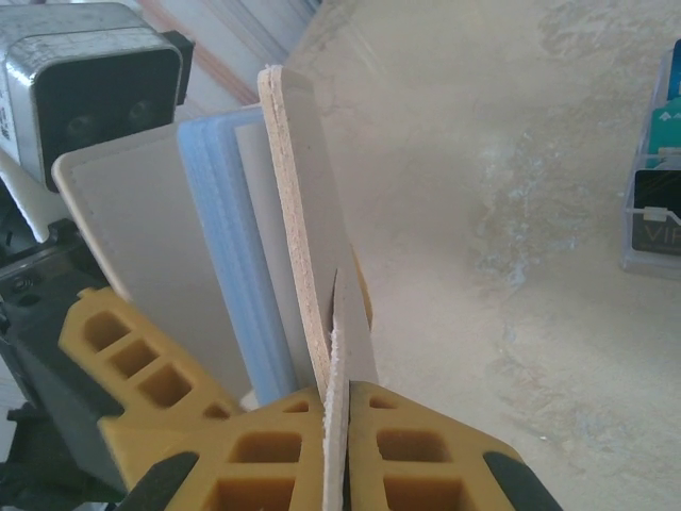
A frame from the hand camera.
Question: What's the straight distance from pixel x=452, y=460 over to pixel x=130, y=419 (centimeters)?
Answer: ~7.7 cm

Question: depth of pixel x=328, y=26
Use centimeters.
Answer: ~68.9 cm

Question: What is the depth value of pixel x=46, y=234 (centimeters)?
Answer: ~14.5 cm

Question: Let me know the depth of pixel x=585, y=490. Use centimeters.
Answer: ~23.2 cm

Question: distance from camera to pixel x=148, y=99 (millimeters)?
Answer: ~127 mm

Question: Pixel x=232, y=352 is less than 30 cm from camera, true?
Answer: Yep

